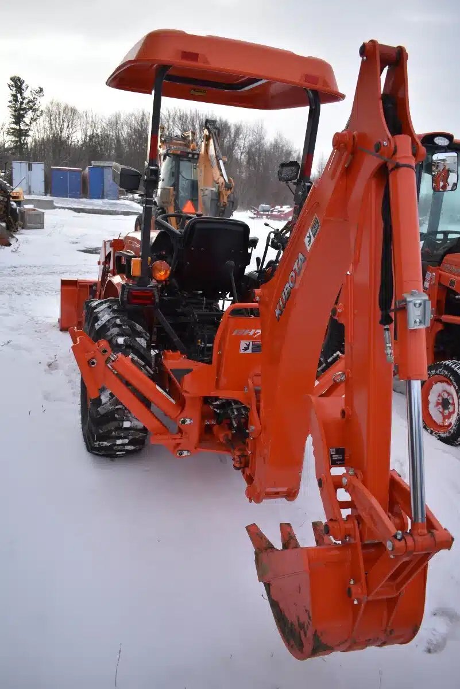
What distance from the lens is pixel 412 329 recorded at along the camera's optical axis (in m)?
1.57

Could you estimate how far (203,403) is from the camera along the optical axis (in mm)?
3498

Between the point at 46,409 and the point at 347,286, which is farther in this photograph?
the point at 46,409

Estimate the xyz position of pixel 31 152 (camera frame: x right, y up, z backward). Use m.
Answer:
(-16.45, 15.91, -44.44)

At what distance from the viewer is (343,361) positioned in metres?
3.34

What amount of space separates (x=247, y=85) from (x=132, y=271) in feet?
5.01

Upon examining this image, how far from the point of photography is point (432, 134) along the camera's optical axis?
509cm

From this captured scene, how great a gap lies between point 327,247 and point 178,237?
5.86 ft

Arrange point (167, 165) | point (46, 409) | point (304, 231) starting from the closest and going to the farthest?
point (304, 231), point (46, 409), point (167, 165)

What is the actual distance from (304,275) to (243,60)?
4.54 feet

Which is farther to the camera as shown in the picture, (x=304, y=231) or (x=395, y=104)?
(x=304, y=231)

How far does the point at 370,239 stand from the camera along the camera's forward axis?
1.81 meters

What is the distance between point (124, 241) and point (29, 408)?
1774 millimetres

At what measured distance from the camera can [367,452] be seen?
189 cm

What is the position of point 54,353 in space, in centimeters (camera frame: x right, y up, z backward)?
(-199, -11, -607)

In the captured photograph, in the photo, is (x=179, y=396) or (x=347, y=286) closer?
(x=347, y=286)

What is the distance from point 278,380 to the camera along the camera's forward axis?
8.12 feet

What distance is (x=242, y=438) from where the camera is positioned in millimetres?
3328

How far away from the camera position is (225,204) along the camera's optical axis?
11.2m

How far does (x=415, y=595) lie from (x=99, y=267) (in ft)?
17.2

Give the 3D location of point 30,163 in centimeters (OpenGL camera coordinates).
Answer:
(-1185, 1075, -3183)

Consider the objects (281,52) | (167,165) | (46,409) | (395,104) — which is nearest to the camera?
(395,104)

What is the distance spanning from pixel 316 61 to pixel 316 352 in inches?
68.4
